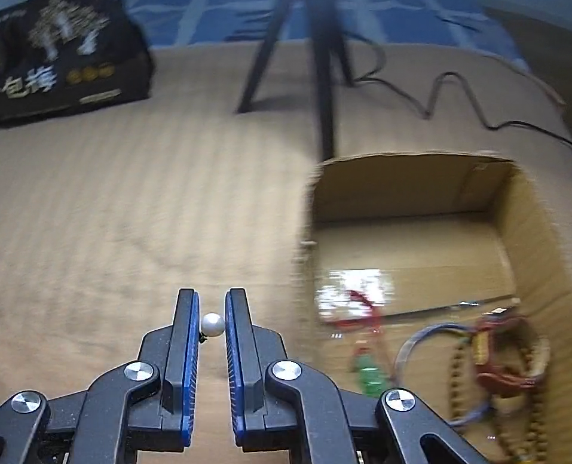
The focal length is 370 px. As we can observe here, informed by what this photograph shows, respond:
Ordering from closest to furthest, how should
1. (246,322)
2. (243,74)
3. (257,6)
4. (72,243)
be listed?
1. (246,322)
2. (72,243)
3. (243,74)
4. (257,6)

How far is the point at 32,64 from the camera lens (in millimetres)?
311

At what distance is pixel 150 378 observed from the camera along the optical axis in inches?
2.87

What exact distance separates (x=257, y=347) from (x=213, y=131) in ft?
0.944

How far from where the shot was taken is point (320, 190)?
9.61 inches

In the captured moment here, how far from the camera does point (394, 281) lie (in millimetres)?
247

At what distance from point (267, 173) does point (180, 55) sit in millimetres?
235

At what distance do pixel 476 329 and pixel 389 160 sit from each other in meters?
0.125

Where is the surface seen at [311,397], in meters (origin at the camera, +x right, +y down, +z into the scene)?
(0.007, 0.035, 0.074)

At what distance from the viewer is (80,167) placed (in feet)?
1.051

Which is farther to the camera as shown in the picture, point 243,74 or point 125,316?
point 243,74

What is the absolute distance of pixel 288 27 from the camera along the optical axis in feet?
1.565

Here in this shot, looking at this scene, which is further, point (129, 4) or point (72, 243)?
point (129, 4)

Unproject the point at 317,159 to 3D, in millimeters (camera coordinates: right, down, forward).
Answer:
(29, -63, 320)

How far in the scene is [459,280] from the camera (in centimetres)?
24.5

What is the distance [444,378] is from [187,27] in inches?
22.00

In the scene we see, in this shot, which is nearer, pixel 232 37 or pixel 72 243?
pixel 72 243

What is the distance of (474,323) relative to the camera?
0.749ft

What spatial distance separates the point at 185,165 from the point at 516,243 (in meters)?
0.286

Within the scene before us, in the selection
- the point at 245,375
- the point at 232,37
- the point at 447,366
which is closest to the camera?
the point at 245,375

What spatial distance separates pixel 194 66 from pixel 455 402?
1.406 ft

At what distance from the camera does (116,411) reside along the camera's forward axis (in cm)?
6.2

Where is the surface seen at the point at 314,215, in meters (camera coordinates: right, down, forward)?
(0.021, -0.011, 0.267)
